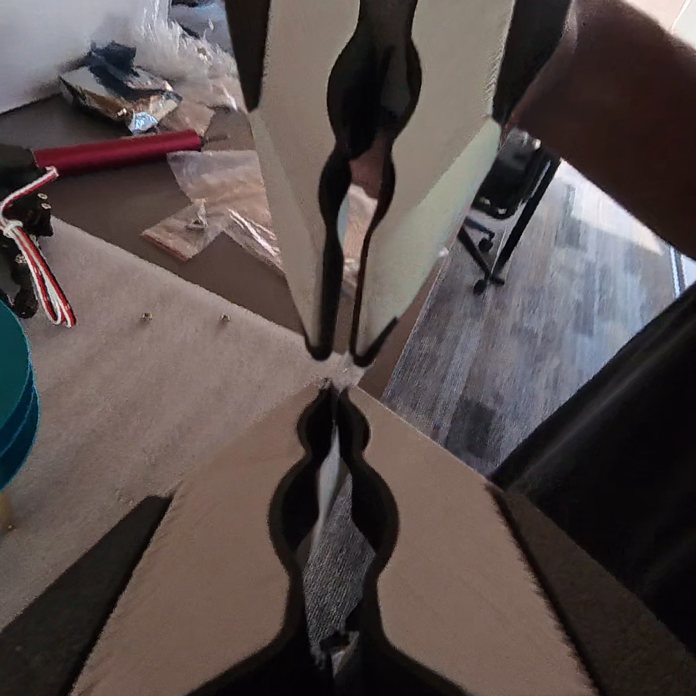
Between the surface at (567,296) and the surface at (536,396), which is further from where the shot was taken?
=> The surface at (567,296).
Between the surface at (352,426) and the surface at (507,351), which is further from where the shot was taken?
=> The surface at (507,351).
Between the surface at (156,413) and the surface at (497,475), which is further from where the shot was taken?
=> The surface at (497,475).
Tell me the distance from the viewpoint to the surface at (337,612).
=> About 9.9 inches.
